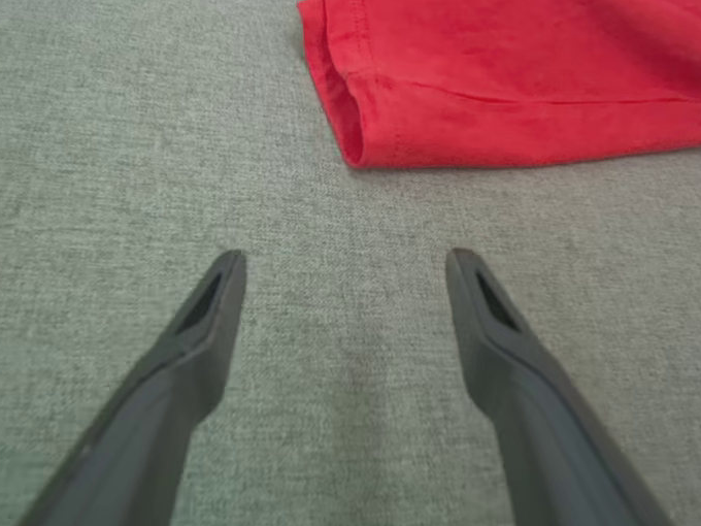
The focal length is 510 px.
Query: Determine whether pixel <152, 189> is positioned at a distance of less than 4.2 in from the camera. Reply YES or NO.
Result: NO.
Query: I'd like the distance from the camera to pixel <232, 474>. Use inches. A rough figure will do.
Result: Looks like 4 in.
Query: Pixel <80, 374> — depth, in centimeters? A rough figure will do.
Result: 11 cm or so.
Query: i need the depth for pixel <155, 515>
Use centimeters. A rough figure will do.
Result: The depth is 7 cm.
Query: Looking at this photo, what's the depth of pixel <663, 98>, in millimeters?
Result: About 230 mm.
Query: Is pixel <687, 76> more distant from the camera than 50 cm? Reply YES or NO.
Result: NO.
